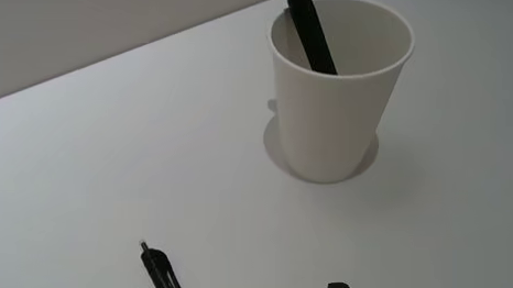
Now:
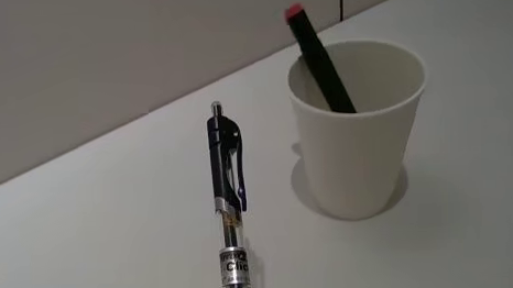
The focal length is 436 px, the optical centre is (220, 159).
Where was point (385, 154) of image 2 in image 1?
[355, 122]
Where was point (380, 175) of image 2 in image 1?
[349, 142]
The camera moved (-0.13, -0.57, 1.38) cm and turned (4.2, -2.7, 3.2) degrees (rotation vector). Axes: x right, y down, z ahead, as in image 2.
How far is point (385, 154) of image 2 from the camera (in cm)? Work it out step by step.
In image 1: (355, 122)
Lens distortion: small
With the camera's turn undone = (355, 122) rotated by (-4.2, 2.7, -3.2) degrees = (376, 146)
Disparity in x = 376 - 385 = -9 px, too small to triangulate
Depth by eye ≈ 27.3 cm
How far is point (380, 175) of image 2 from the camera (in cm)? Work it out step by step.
In image 1: (349, 142)
Lens distortion: small
With the camera's turn undone = (349, 142) rotated by (-4.2, 2.7, -3.2) degrees = (371, 166)
Disparity in x = 371 - 380 = -9 px, too small to triangulate
Depth by eye ≈ 28.4 cm
